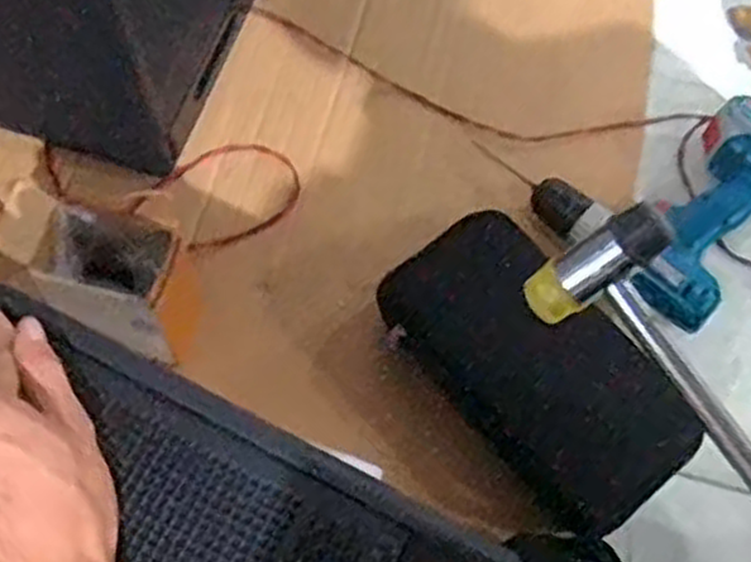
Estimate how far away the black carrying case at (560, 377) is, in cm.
72.6
